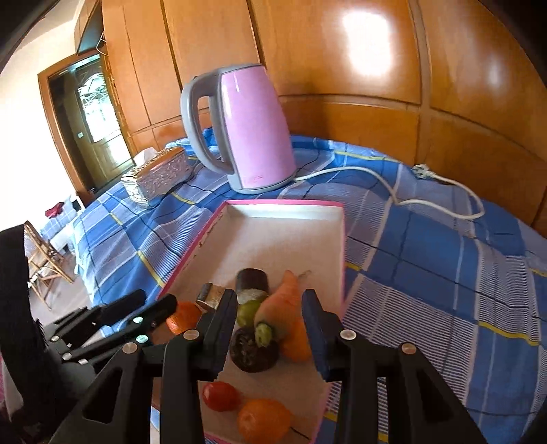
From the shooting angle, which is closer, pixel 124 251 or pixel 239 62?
pixel 124 251

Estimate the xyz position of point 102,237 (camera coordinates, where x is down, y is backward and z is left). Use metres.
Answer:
(-0.002, -0.411, 0.423)

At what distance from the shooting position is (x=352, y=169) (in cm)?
40.5

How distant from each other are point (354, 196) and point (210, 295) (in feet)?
0.85

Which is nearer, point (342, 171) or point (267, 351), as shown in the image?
point (267, 351)

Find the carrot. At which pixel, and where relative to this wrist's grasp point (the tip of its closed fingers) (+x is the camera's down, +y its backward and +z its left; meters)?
(283,303), offset (0.014, -0.028, -0.010)

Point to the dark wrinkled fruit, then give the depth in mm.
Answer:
[253, 350], 151 mm

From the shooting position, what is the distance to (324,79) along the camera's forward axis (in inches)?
14.20

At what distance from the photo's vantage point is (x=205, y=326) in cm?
8.4

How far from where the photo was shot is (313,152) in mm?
482

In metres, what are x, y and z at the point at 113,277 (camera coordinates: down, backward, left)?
(0.068, -0.293, 0.274)

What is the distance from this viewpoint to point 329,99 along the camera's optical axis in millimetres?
394

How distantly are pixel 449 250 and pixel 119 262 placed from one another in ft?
1.80

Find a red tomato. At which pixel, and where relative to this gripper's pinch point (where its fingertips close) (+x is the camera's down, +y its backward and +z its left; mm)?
[220, 396], offset (91, -2, 40)

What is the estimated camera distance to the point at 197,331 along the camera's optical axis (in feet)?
0.26

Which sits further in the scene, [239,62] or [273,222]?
[239,62]

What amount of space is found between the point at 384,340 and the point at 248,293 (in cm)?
14.4

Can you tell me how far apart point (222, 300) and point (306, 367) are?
4.50 inches

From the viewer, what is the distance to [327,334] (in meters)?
0.08

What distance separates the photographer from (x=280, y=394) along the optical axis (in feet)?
0.47
